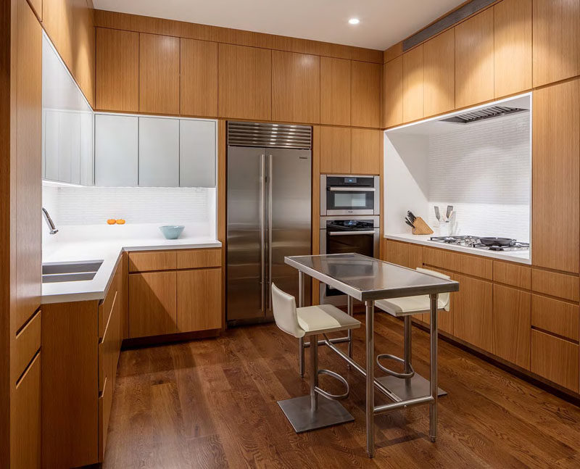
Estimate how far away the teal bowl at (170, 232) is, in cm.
404.3
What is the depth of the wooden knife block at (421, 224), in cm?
459.0
